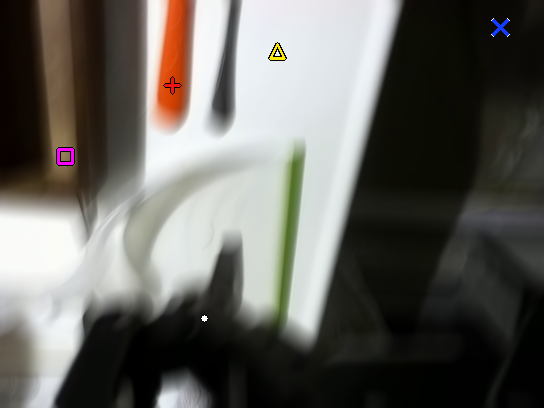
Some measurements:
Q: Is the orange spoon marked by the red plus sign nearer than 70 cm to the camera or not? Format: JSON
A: {"result": true}
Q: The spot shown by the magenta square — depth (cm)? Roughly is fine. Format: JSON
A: {"result_cm": 35}
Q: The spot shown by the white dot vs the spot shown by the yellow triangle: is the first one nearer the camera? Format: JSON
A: {"result": true}
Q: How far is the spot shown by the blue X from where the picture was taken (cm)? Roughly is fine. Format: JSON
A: {"result_cm": 119}
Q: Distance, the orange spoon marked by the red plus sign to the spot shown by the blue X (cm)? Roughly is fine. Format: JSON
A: {"result_cm": 120}
